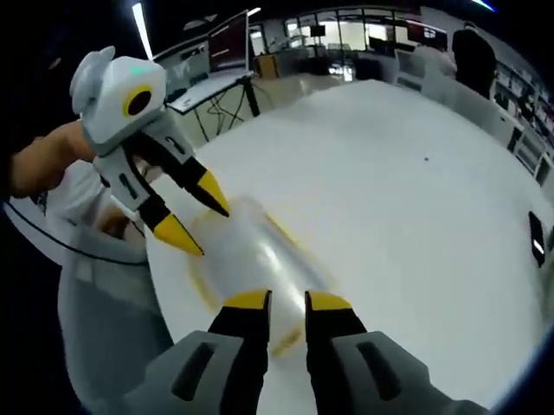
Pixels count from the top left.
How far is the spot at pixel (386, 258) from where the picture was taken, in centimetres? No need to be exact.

about 21 centimetres

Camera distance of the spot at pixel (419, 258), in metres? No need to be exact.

about 0.20 metres

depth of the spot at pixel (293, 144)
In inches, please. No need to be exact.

about 16 inches

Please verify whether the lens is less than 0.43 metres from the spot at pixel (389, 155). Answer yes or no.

yes

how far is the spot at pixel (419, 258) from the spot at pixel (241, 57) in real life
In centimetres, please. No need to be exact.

about 69 centimetres

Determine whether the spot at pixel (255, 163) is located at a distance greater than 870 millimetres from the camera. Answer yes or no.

no

